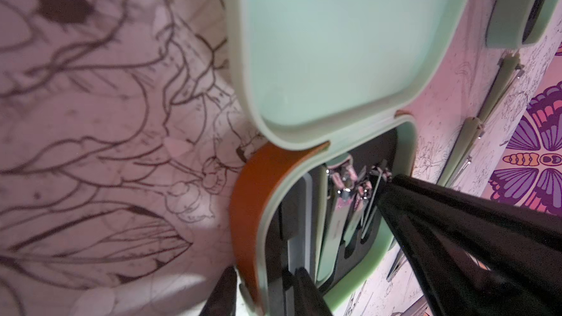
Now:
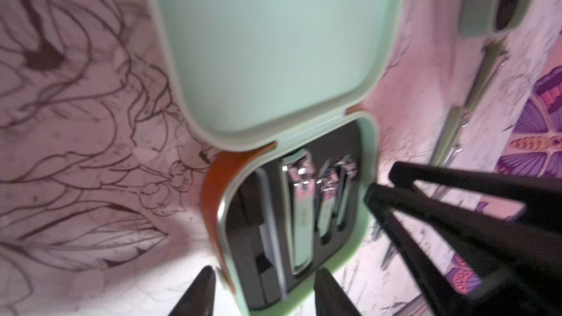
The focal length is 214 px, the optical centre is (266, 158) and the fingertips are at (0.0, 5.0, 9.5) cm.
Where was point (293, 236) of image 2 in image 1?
[321, 248]
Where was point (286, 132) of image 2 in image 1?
[340, 131]
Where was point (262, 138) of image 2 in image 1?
[316, 136]
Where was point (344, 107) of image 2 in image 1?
[394, 109]
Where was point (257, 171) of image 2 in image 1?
[305, 174]
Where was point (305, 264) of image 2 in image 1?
[326, 279]
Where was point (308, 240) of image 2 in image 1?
[334, 253]
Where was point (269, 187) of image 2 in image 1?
[311, 193]
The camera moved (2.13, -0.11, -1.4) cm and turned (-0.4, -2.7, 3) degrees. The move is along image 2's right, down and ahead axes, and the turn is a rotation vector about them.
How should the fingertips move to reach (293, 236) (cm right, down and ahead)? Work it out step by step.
In image 1: (321, 248)
Lens distortion: small
Corrected for the turn = (321, 248) rotated by (0.4, 2.7, -3) degrees = (336, 244)
Shift in x = 336 − 293 = 43 px
Pixels from centre = 336 − 266 = 70 px
Depth = (focal length × move right − pixels from centre × move ahead) / shift = (214 × 2.13 − 70 × (-1.4)) / 43 = (455.82 − (-98)) / 43 = 553.82 / 43 = 12.9 cm
Right of the camera ≈ 1.6 cm
Down from the camera ≈ 4.4 cm
From the fingertips = (right, down, depth) − fingertips = (1.6, 4.4, 12.9) − (0.0, 5.0, 9.5) = (1.6, -0.6, 3.4) cm
If I closed now, would that point be between the fingertips? no
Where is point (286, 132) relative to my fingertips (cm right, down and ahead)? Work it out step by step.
In image 1: (340, 131)
Lens distortion: small
Corrected for the turn = (340, 131) rotated by (0.4, 2.7, -3) degrees = (350, 125)
Shift in x = 350 − 286 = 64 px
Pixels from centre = 350 − 266 = 84 px
Depth = (focal length × move right − pixels from centre × move ahead) / shift = (214 × 2.13 − 84 × (-1.4)) / 64 = (455.82 − (-117.6)) / 64 = 573.42 / 64 = 9.0 cm
Right of the camera = (x − centre x) × depth / focal length = (286 − 266) × 9.0 / 214 = 0.8 cm
Down from the camera = (y − centre y) × depth / focal length = (132 − 158) × 9.0 / 214 = -1.1 cm
From the fingertips = (right, down, depth) − fingertips = (0.8, -1.1, 9.0) − (0.0, 5.0, 9.5) = (0.8, -6.1, -0.5) cm
If I closed now, would that point be between the fingertips? no
